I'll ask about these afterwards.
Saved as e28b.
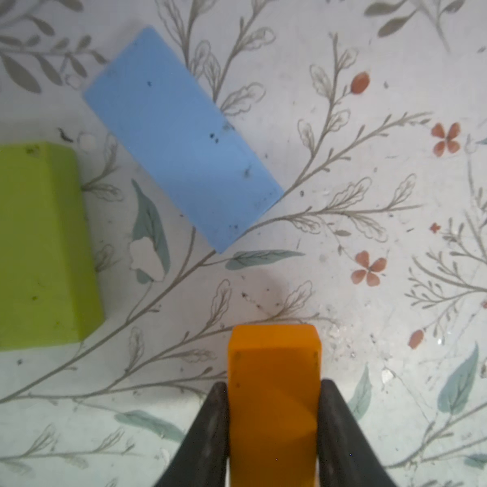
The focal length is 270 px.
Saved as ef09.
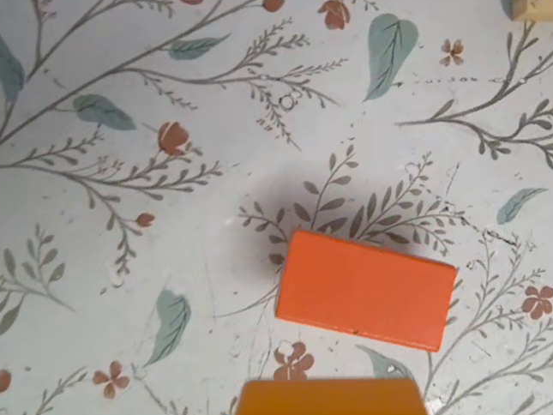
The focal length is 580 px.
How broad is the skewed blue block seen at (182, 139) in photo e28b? I'd put it at 1.1 in.
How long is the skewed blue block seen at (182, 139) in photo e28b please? About 2.9 in, I think.
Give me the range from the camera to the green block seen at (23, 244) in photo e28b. Maybe 3.3 in.
